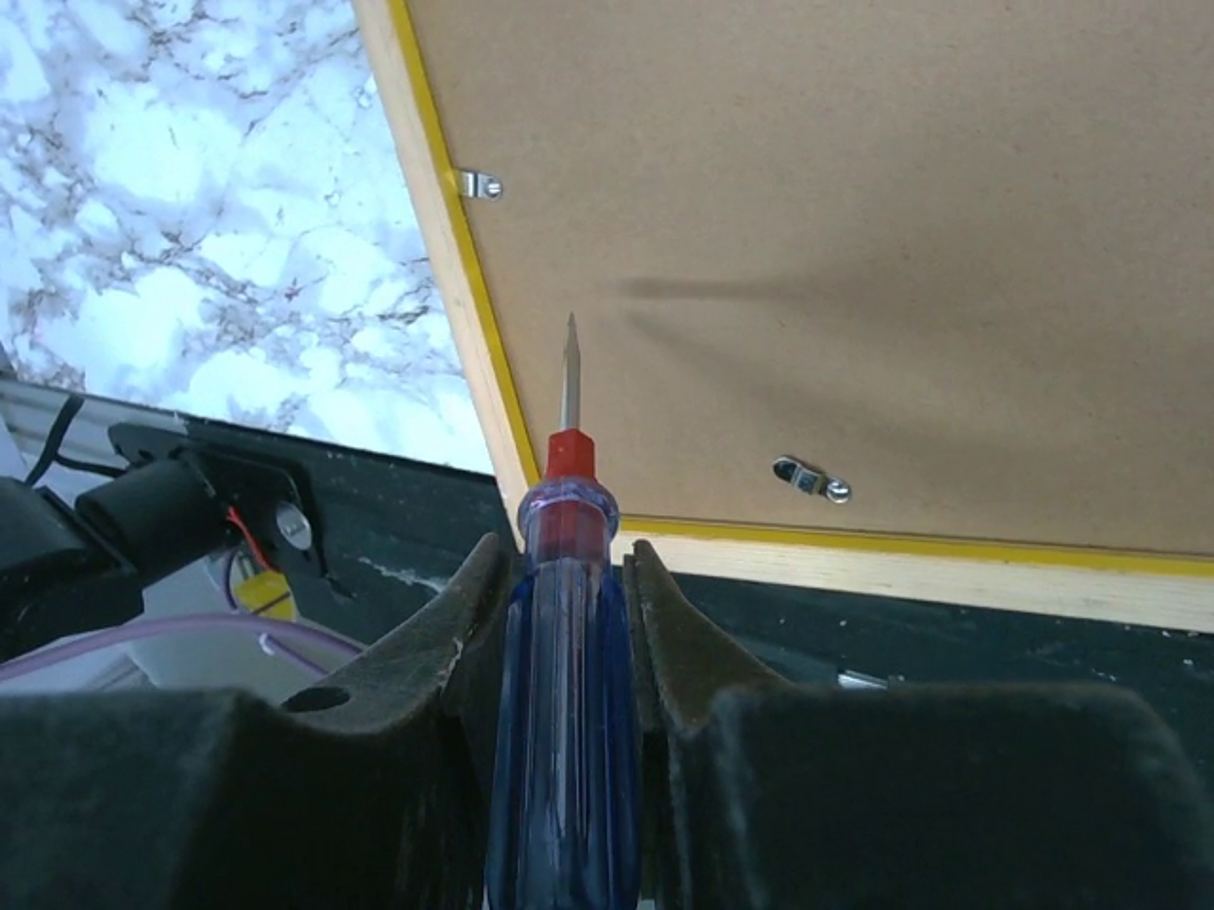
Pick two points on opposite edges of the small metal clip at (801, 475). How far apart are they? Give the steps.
True span ≈ 2.4 cm
Opposite edges: (775, 464), (849, 497)
Span in pixels = √((849 − 775)² + (497 − 464)²) = 81 px
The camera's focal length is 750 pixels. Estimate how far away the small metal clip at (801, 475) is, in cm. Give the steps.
Distance = focal length × true span / span in pixels = 750 × 2.4 / 81 = 22.2 cm
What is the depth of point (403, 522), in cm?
36.2
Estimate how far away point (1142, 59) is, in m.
0.145
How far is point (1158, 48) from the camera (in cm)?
14.3
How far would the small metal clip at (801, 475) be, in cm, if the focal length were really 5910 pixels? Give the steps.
Distance = focal length × true span / span in pixels = 5910 × 2.4 / 81 = 175.1 cm
